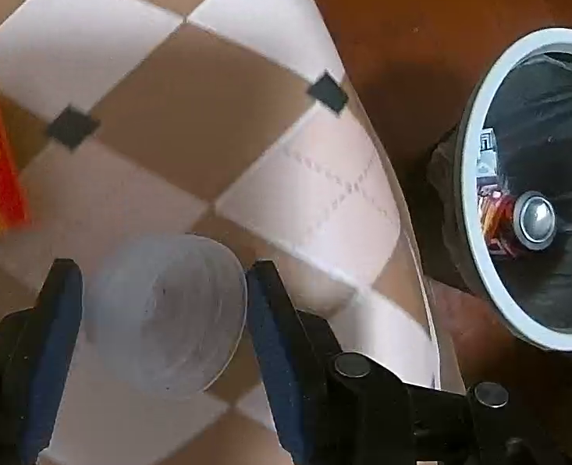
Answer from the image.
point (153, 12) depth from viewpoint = 5 in
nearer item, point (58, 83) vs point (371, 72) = point (58, 83)
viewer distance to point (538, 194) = 19 in
